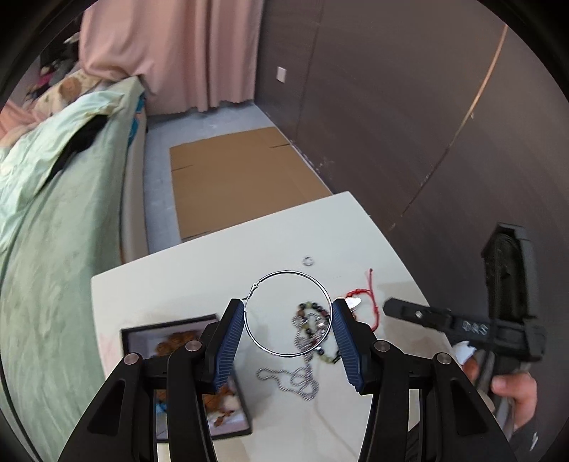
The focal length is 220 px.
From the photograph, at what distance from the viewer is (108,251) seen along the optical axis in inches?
12.43

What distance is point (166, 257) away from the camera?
0.263 metres

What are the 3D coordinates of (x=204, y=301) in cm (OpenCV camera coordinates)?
(-9.7, 6.6, 24.2)

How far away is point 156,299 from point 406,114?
0.744 m

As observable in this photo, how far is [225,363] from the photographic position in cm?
7.7

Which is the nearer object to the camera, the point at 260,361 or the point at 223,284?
the point at 260,361

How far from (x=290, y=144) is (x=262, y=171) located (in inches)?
11.88

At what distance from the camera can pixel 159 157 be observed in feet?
3.347

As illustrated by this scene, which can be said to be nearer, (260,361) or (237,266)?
(260,361)

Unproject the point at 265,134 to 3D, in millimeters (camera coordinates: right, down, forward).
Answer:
(-128, -688, 1215)

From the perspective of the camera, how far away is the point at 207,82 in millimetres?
1090

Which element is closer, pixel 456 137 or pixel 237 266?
pixel 237 266

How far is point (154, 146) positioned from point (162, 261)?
3.991 ft

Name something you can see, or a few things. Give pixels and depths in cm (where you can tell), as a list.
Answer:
- small silver ring (308,262)
- open black jewelry box (142,342): 17.8 cm
- dark beaded bracelet (313,318)
- white table (213,267): 26.7 cm
- red cord bracelet (370,302)
- large silver hoop (289,272)

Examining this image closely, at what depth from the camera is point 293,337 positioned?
0.771 ft

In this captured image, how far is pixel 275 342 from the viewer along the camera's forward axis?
0.755 ft

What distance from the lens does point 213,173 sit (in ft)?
3.229

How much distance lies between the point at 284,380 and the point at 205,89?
5.211 ft
